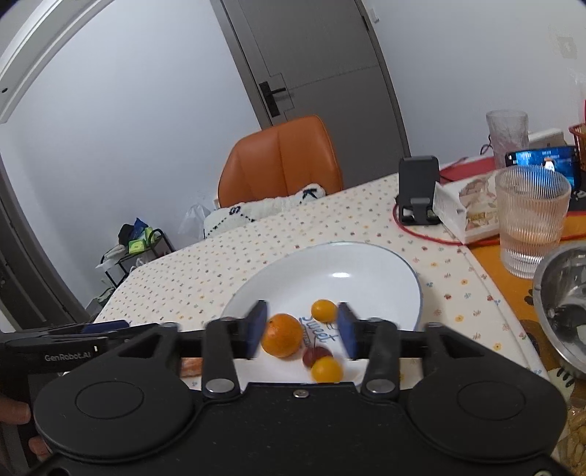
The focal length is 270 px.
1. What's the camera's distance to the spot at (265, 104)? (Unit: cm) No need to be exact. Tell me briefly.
Maybe 153 centimetres.
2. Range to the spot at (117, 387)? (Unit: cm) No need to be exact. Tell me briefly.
Looks like 5 centimetres.
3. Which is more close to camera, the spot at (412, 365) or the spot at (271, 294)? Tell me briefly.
The spot at (412, 365) is nearer the lens.
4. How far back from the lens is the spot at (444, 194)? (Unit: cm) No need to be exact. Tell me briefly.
Its depth is about 31 centimetres.
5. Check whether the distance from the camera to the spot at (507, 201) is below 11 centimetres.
No
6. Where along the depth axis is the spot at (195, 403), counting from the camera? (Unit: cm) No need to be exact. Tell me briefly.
Looks like 5 centimetres.
